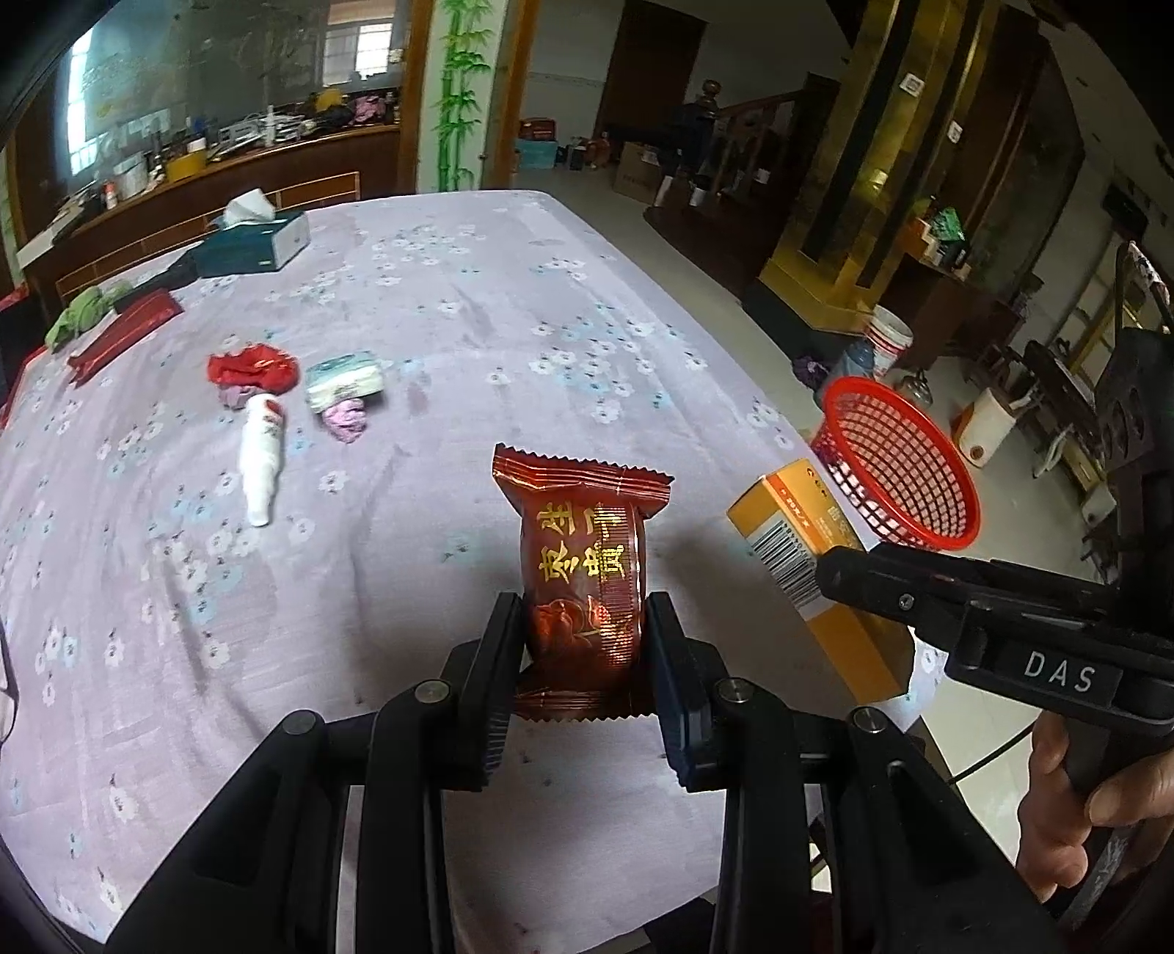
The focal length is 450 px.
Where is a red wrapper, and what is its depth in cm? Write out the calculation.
Position in the image: (585, 511)
Endpoints: (559, 717), (583, 460)
Apparent size = √((583 − 559)² + (717 − 460)²) = 258 px
Real size ≈ 6.7 cm
Distance from the camera = focal length × real size ÷ apparent size = 450 × 6.7 ÷ 258 = 11.7 cm
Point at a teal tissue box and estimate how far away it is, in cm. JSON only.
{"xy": [242, 249], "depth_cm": 37.3}
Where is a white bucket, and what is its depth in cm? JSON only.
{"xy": [890, 336], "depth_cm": 184.3}
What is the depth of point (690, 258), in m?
2.527
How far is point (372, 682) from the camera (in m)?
0.188
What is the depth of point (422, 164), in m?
0.953
